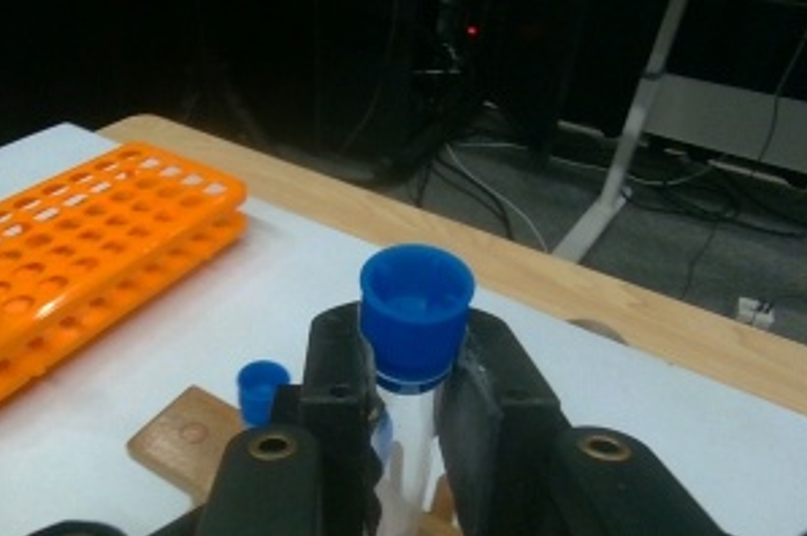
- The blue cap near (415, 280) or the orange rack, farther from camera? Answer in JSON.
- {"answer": "orange rack"}
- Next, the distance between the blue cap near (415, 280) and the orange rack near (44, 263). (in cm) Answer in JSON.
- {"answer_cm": 33}
